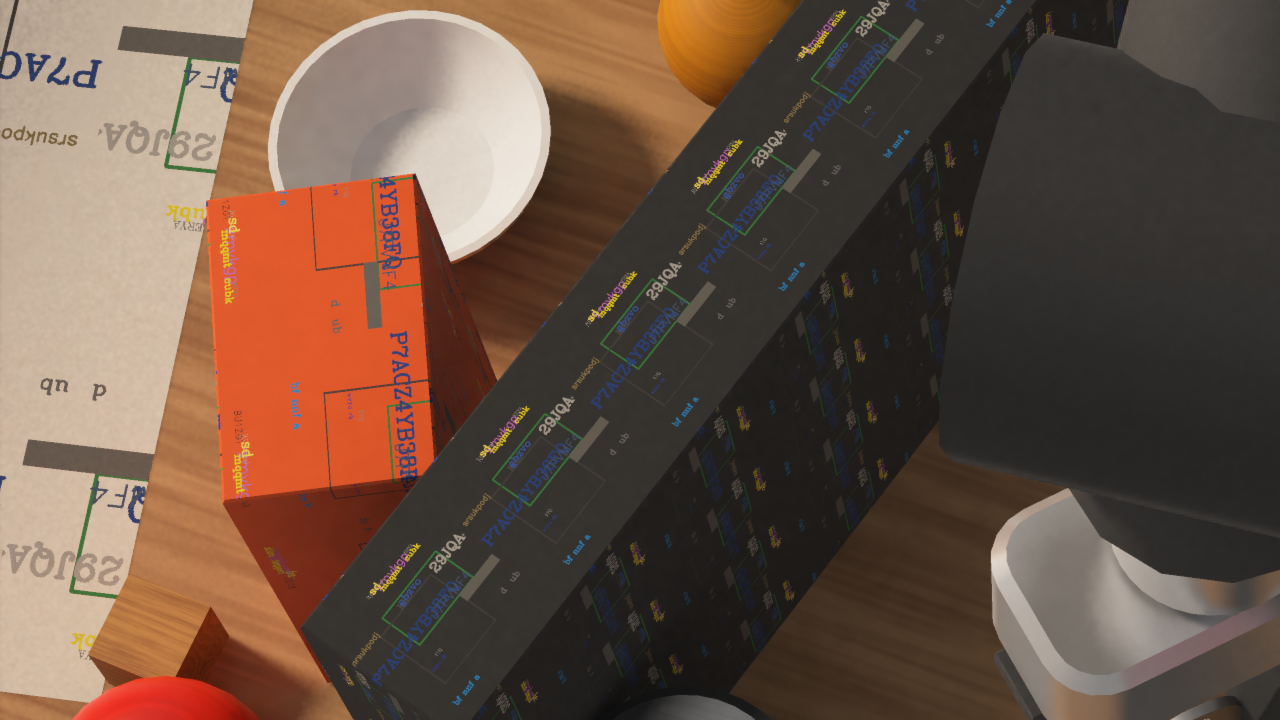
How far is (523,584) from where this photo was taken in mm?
1254

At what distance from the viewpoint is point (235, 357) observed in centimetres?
131.7

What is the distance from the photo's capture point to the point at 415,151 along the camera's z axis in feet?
4.98

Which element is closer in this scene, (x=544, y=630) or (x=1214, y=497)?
(x=1214, y=497)

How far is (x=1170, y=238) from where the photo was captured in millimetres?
958

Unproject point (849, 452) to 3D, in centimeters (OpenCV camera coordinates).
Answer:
(6.5, 2.9, 139.9)

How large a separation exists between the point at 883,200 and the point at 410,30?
27.7 cm

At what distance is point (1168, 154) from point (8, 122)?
2.192ft

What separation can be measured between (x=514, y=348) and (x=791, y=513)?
148mm

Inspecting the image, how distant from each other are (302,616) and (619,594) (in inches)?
5.79

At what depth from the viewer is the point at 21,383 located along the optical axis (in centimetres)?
150.8

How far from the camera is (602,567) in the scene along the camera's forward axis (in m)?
1.26

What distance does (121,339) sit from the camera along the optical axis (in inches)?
59.44

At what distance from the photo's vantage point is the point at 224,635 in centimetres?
146.1

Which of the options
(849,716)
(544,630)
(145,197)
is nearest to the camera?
(544,630)

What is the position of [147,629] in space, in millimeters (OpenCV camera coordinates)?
(-157, 86, 1438)

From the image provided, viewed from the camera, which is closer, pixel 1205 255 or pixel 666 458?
pixel 1205 255
